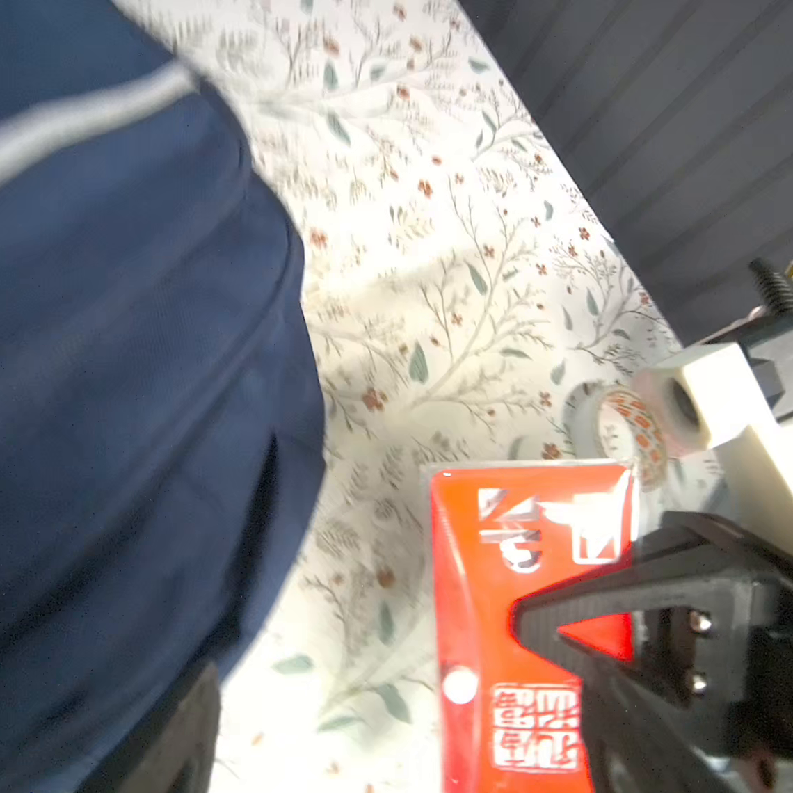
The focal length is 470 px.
How far to go forward till I'm level with the tape roll seen at [624, 433]? No need to be exact. 31 centimetres
